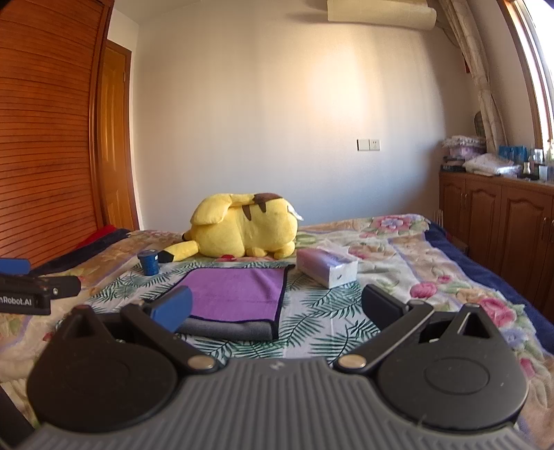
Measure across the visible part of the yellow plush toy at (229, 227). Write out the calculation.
True size ≈ 21.4 cm
Edge pixels: (228, 194), (230, 254)
Size in the image = √((230 − 228)² + (254 − 194)²) = 60 px
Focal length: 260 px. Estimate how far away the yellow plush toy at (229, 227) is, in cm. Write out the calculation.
Distance = focal length × true size ÷ size in the image = 260 × 21.4 ÷ 60 = 92.7 cm
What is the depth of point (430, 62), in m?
1.45
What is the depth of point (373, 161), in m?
1.72
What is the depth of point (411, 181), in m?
1.71
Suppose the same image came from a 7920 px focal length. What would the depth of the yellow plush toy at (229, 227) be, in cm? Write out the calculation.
Distance = focal length × true size ÷ size in the image = 7920 × 21.4 ÷ 60 = 2824.8 cm
